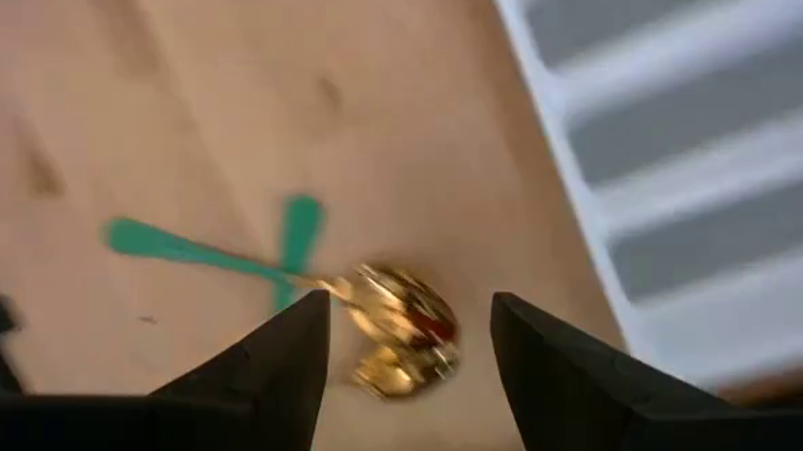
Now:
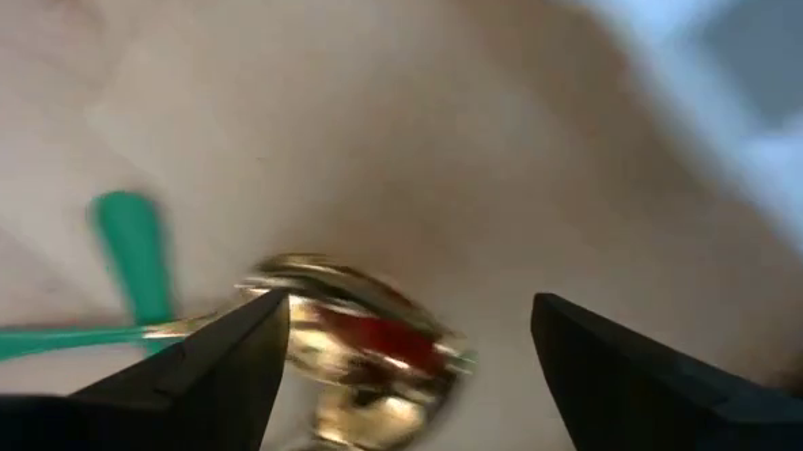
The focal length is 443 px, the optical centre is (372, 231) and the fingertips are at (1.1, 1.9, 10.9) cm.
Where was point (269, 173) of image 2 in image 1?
[385, 210]
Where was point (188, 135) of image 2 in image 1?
[355, 179]
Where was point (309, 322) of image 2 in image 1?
[395, 308]
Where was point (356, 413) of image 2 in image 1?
[382, 368]
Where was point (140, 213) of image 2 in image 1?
[311, 211]
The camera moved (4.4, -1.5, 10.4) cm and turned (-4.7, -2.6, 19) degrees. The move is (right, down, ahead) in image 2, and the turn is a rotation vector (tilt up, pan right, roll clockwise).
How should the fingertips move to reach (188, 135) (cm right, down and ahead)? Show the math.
Match in image 1: (355, 179)
Lens distortion: small
Corrected for the turn = (355, 179) rotated by (4.7, 2.6, -19) degrees = (352, 148)
Shift in x = 352 − 188 = 164 px
Pixels from centre = 352 − 372 = -20 px
Depth = (focal length × move right − pixels from centre × move ahead) / shift = (443 × 4.4 − (-20) × 10.4) / 164 = (1949.2 − (-208)) / 164 = 2157.2 / 164 = 13.2 cm
Right of the camera = (x − centre x) × depth / focal length = (188 − 372) × 13.2 / 443 = -5.5 cm
Down from the camera = (y − centre y) × depth / focal length = (135 − 231) × 13.2 / 443 = -2.9 cm
Offset = (right, down, depth) − fingertips = (-5.5, -2.9, 13.2) − (1.1, 1.9, 10.9) = (-6.6, -4.8, 2.3) cm
Between the fingers? no
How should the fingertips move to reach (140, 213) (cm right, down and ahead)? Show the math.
Match in image 1: (311, 211)
Lens distortion: small
Corrected for the turn = (311, 211) rotated by (4.7, 2.6, -19) degrees = (322, 193)
Shift in x = 322 − 140 = 182 px
Pixels from centre = 322 − 372 = -50 px
Depth = (focal length × move right − pixels from centre × move ahead) / shift = (443 × 4.4 − (-50) × 10.4) / 182 = (1949.2 − (-520)) / 182 = 2469.2 / 182 = 13.6 cm
Right of the camera = (x − centre x) × depth / focal length = (140 − 372) × 13.6 / 443 = -7.1 cm
Down from the camera = (y − centre y) × depth / focal length = (213 − 231) × 13.6 / 443 = -0.6 cm
Offset = (right, down, depth) − fingertips = (-7.1, -0.6, 13.6) − (1.1, 1.9, 10.9) = (-8.2, -2.5, 2.7) cm
Between the fingers? no
